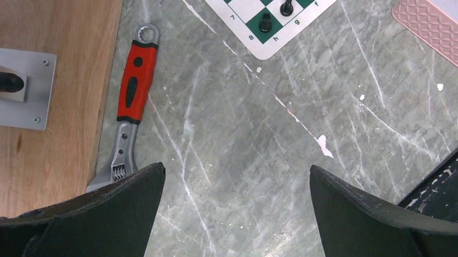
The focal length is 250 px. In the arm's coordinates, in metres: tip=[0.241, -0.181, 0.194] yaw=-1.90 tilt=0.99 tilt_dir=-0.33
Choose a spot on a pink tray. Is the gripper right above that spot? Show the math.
Pink tray: pixel (424, 20)
Where the gripper would land: (241, 168)
Gap right in the image ≈ 0.226 m
Gap up in the image ≈ 0.188 m
Image right, in the arm's axes = (cos(yaw), sin(yaw)) = (cos(-1.90), sin(-1.90)) = (-0.323, -0.946)
Image up, in the arm's axes = (-sin(yaw), cos(yaw)) = (0.946, -0.323)
Move = gap right · image right + gap up · image up = 0.226 · (-0.323, -0.946) + 0.188 · (0.946, -0.323) = (0.105, -0.275) m
Target = tip + move = (0.241, -0.181) + (0.105, -0.275) = (0.346, -0.456) m
Length of the move = √(0.105² + (-0.275)²) = 0.294 m
Lined up (within 0.02 m)? 0.294 ≥ 0.02, so no
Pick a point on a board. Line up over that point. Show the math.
Board: pixel (239, 13)
Where the gripper would land: (241, 168)
Gap right in the image ≈ -0.006 m
Gap up in the image ≈ 0.210 m
Image right, in the arm's axes = (cos(yaw), sin(yaw)) = (cos(-1.90), sin(-1.90)) = (-0.323, -0.946)
Image up, in the arm's axes = (-sin(yaw), cos(yaw)) = (0.946, -0.323)
Move = gap right · image right + gap up · image up = -0.006 · (-0.323, -0.946) + 0.210 · (0.946, -0.323) = (0.201, -0.062) m
Target = tip + move = (0.241, -0.181) + (0.201, -0.062) = (0.442, -0.243) m
Length of the move = √(0.201² + (-0.062)²) = 0.210 m
Lined up before moving (within 0.02 m)? 0.210 ≥ 0.02, so no
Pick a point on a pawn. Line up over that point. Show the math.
Pawn: pixel (264, 24)
Where the gripper would land: (241, 168)
Gap right in the image ≈ 0.029 m
Gap up in the image ≈ 0.192 m
Image right, in the arm's axes = (cos(yaw), sin(yaw)) = (cos(-1.90), sin(-1.90)) = (-0.323, -0.946)
Image up, in the arm's axes = (-sin(yaw), cos(yaw)) = (0.946, -0.323)
Move = gap right · image right + gap up · image up = 0.029 · (-0.323, -0.946) + 0.192 · (0.946, -0.323) = (0.172, -0.089) m
Target = tip + move = (0.241, -0.181) + (0.172, -0.089) = (0.413, -0.270) m
Length of the move = √(0.172² + (-0.089)²) = 0.194 m
Lined up before moving (within 0.02 m)? 0.194 ≥ 0.02, so no
